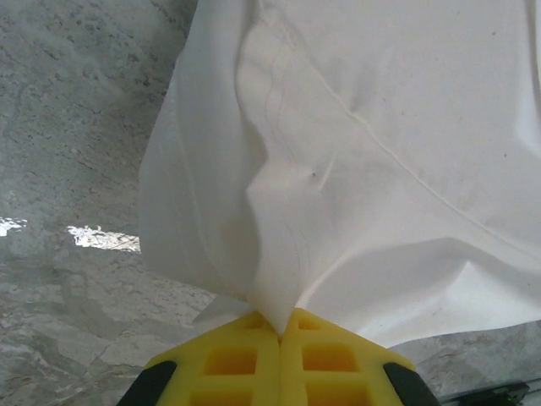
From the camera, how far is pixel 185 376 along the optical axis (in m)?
0.059

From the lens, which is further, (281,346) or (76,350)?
(76,350)

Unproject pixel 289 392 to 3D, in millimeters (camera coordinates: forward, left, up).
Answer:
(54, -2, -31)

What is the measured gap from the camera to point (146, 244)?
162 millimetres

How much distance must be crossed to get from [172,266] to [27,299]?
63 mm

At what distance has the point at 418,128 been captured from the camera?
21.7cm

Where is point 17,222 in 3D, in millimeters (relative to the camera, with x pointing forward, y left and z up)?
(133, 104, -8)

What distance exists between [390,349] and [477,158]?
18.3 centimetres

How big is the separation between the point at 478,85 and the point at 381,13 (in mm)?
103

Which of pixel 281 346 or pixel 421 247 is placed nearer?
pixel 281 346

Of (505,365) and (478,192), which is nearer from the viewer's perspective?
(478,192)

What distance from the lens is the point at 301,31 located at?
0.158m

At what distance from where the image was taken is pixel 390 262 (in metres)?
0.261

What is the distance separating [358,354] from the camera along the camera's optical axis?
0.216 ft

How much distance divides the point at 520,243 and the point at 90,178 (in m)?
0.357

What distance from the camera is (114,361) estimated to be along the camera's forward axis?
0.177 metres

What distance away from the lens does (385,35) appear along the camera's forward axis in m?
0.181
